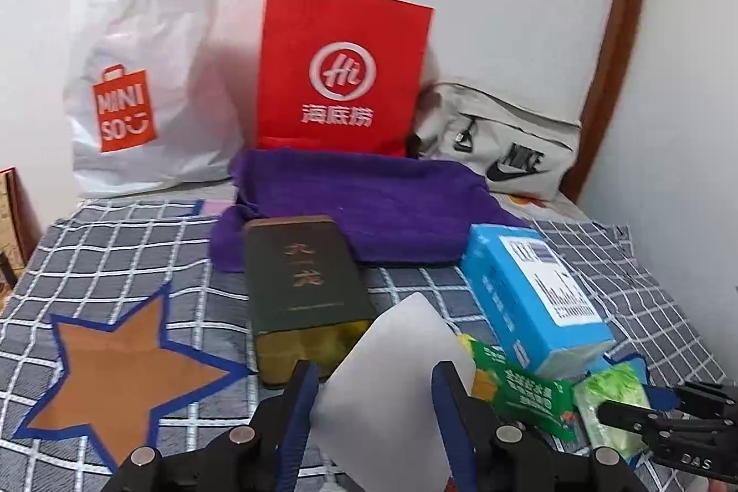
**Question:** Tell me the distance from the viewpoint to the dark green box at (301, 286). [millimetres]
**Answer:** About 211 millimetres.

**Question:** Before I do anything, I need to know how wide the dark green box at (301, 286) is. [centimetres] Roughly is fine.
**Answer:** About 8 centimetres, judging by the image.

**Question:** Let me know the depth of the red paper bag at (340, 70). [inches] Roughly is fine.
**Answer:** Around 15 inches.

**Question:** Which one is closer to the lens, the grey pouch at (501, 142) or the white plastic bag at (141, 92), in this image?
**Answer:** That would be the white plastic bag.

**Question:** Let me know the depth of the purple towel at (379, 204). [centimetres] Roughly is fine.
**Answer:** I'd estimate 43 centimetres.

